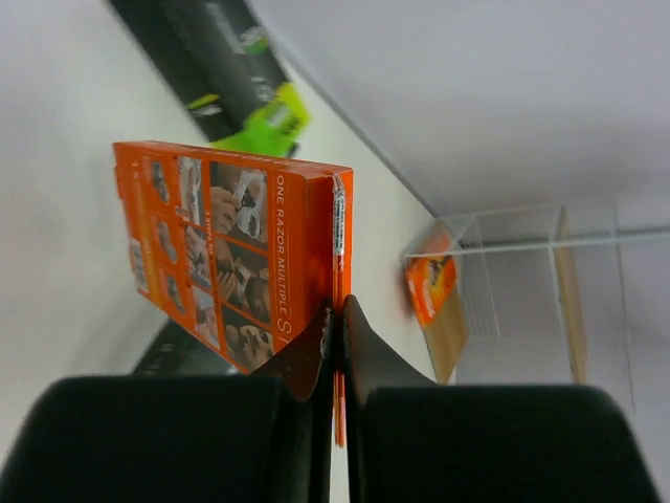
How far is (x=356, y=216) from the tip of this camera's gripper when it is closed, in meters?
0.47

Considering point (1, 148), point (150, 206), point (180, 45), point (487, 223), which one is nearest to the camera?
point (150, 206)

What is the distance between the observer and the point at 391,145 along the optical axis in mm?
700

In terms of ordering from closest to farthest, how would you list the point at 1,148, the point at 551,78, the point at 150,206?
1. the point at 150,206
2. the point at 1,148
3. the point at 551,78

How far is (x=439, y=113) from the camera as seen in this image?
608 millimetres

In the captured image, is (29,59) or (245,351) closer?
(245,351)

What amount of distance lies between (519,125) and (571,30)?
16.5cm

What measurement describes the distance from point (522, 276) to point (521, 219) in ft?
0.45

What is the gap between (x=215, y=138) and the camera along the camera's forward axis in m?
0.39

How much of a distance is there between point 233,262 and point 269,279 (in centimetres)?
2.4

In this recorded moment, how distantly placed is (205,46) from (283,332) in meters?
0.28

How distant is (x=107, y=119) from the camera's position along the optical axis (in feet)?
1.05

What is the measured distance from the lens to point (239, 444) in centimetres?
3.1

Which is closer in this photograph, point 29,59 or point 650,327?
point 29,59

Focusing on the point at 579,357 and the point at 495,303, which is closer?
the point at 579,357

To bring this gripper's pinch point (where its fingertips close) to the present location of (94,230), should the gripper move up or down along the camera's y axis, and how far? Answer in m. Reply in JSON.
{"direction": "up", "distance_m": 0.036}

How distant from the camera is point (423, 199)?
82.5cm

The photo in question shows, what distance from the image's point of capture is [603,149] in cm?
62.3

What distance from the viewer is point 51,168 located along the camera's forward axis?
0.29 metres

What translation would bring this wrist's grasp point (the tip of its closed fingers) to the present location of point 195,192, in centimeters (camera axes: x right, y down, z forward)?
(-6.5, -4.6, 3.7)

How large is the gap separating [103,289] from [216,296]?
16.5 centimetres

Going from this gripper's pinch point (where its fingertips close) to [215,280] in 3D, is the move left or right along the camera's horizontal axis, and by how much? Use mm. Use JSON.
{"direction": "left", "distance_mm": 58}

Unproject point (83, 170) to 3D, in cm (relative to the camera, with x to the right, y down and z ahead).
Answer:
(-19.3, -6.2, 30.3)

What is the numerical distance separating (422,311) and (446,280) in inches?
5.04

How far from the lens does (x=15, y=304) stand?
263 millimetres

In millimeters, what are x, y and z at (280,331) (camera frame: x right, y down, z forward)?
(-25, 32, 166)

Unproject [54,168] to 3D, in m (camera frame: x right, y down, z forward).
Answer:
(-0.203, -0.060, 0.288)
